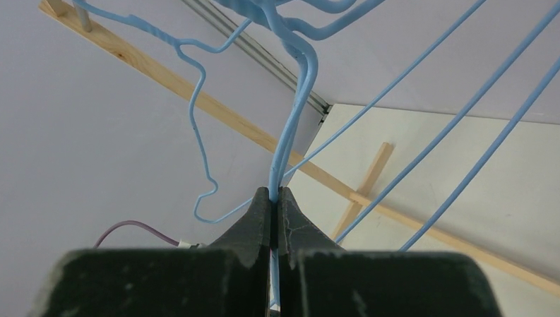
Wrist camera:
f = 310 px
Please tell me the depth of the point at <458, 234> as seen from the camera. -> Around 0.482 m.
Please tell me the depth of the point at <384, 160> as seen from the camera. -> Around 0.655 m.
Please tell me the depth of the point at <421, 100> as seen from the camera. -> Around 0.609 m.
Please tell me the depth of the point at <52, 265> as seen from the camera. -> Around 0.711 m.
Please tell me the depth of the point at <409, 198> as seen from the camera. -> Around 0.576 m.
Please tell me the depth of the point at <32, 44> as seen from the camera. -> Around 0.603 m.
